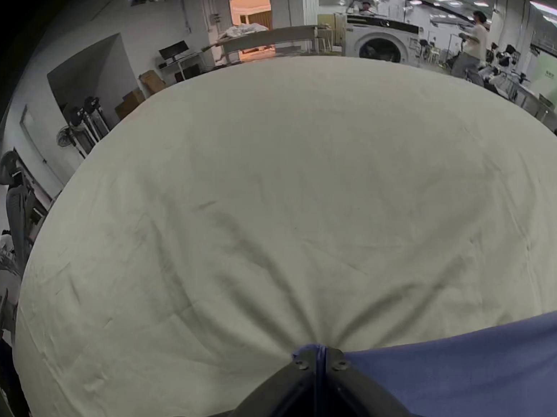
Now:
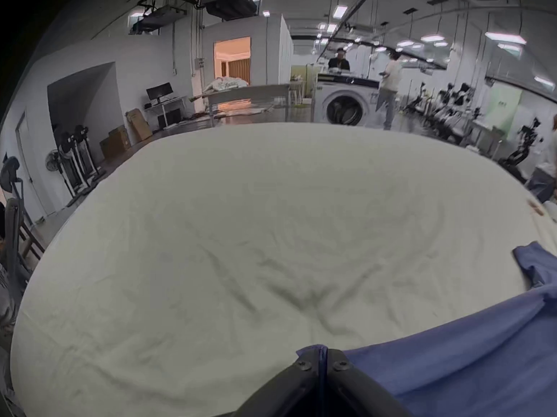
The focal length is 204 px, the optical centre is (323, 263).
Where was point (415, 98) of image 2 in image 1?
[456, 53]
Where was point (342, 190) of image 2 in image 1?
[394, 119]
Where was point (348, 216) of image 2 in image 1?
[409, 157]
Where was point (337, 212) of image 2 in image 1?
[389, 148]
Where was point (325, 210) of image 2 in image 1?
[368, 143]
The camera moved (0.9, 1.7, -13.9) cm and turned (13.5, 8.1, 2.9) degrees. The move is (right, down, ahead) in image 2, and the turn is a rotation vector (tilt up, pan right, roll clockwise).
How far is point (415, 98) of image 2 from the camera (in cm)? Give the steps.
In image 1: (456, 53)
Lens distortion: too large to triangulate
Depth by eye ≈ 570.2 cm
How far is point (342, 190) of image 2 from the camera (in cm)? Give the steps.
In image 1: (394, 119)
Lens distortion: too large to triangulate
Depth by eye ≈ 38.3 cm
